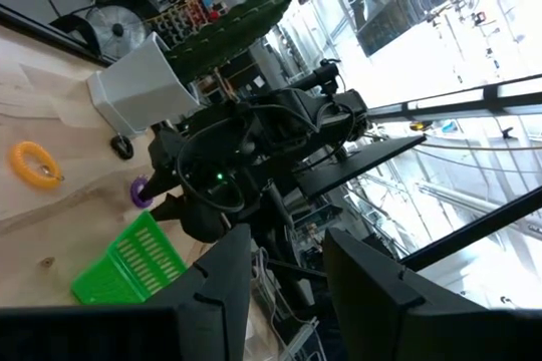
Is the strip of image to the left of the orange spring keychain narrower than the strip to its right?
yes

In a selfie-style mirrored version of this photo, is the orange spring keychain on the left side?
no

